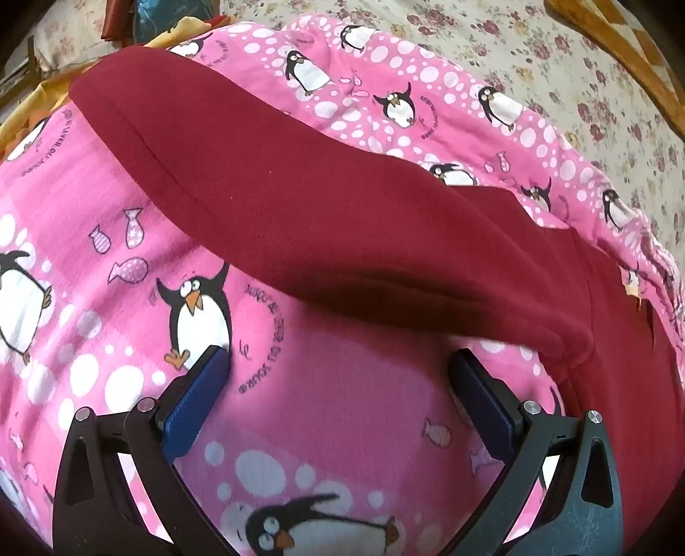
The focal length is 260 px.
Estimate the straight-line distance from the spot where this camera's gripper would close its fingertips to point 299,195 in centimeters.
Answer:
8.1

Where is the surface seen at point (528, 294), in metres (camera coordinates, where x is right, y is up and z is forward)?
(0.098, -0.007, 0.111)

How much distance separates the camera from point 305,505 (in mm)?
63

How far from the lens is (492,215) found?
0.491 ft

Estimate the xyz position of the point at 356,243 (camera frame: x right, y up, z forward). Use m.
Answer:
(0.008, 0.017, 0.123)

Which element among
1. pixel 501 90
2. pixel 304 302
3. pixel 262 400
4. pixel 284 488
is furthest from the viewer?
pixel 501 90

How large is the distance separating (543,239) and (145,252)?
24.6 centimetres

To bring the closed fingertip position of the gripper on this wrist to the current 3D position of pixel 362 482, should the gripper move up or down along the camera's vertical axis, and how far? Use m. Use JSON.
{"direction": "down", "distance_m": 0.033}

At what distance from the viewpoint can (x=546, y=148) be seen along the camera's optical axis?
0.192 m

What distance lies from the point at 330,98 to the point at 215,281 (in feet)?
0.634

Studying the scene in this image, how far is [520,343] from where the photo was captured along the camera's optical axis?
0.099 meters

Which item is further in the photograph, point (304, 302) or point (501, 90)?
point (501, 90)

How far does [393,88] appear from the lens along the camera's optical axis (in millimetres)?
230

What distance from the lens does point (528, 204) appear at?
220 mm

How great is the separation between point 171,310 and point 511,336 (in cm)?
15.7

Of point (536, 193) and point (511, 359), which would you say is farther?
point (536, 193)

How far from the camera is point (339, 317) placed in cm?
11.4

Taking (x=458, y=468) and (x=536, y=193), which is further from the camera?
(x=536, y=193)

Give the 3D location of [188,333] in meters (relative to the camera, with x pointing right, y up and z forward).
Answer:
(-0.067, -0.024, 0.102)

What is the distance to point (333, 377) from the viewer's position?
0.318 ft

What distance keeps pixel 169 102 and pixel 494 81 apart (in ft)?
1.101

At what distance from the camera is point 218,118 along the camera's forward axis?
0.128m

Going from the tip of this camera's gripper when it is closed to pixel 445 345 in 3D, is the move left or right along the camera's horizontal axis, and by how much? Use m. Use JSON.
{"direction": "right", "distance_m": 0.047}

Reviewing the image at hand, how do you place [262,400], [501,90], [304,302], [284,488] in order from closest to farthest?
[284,488]
[262,400]
[304,302]
[501,90]

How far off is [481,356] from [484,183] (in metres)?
0.200

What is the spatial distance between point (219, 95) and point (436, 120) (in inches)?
8.46

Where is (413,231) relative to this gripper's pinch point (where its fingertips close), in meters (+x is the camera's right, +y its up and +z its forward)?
(0.038, 0.060, 0.000)
